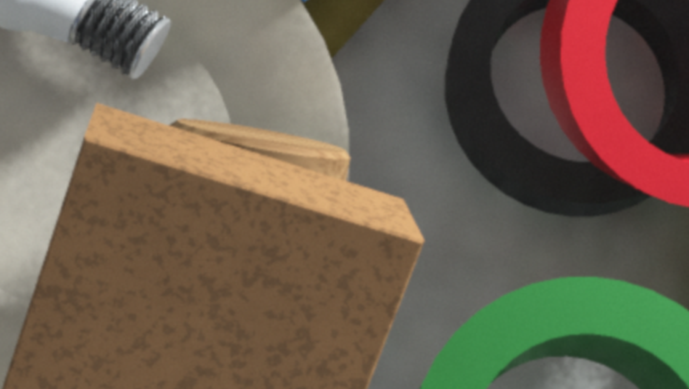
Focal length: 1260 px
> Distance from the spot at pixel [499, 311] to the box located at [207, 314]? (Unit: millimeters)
98 mm
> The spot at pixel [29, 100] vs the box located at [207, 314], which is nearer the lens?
the box located at [207, 314]
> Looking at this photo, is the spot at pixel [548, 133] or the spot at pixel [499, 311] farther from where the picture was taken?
the spot at pixel [548, 133]
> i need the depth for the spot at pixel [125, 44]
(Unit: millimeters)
437 mm
